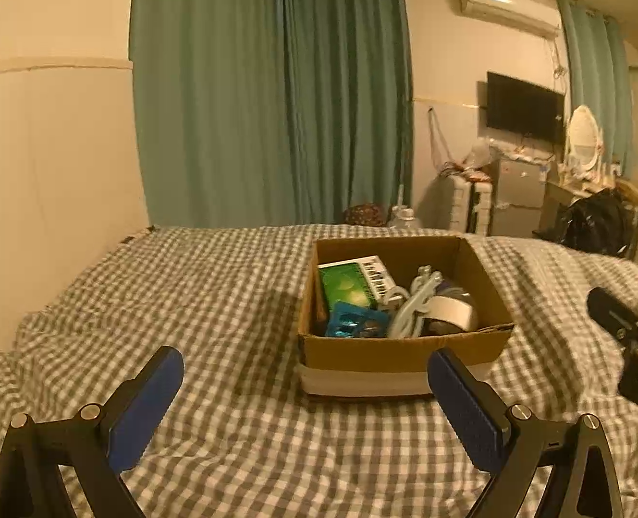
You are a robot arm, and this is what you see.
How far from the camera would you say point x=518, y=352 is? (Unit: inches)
Its depth is about 12 in.
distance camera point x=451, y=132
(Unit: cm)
It's roughly 188 cm from the lens.
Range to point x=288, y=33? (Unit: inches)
Depth: 69 in.
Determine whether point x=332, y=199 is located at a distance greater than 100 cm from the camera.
Yes
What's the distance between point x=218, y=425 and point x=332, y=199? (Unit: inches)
They're about 87 in apart.
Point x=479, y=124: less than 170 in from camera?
Yes
